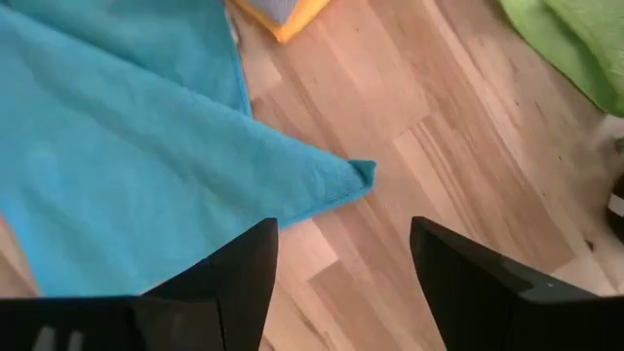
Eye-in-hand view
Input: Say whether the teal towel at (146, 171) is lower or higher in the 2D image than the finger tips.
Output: Higher.
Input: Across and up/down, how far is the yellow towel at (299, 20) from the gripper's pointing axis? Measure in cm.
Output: 2 cm to the left; 8 cm up.
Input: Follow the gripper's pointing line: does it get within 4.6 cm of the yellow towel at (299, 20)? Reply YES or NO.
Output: NO.
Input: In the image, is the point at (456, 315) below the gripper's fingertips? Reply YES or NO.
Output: YES.
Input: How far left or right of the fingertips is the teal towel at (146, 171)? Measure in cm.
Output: 14 cm to the left.
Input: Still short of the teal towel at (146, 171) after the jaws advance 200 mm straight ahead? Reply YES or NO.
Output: NO.
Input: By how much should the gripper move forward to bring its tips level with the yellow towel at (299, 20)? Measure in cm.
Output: 16 cm.
